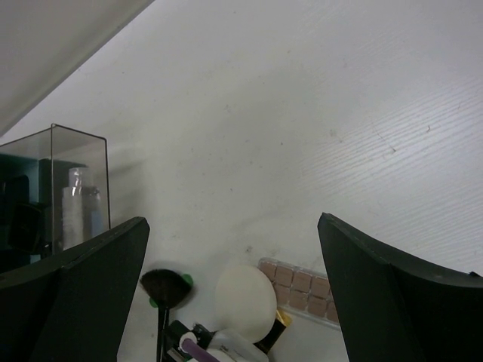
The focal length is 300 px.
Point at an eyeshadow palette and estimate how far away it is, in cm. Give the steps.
Position in the image: (303, 289)
Edge pixels: (293, 313), (307, 270)
Size in the image = sqrt((307 - 293)**2 + (313 - 270)**2) = 45 px
Real size ~ 5.1 cm
Distance = focal length * real size / size in the image = 300 * 5.1 / 45 = 34.0 cm
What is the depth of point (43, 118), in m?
0.591
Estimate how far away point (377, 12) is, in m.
0.329
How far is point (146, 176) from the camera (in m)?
0.455
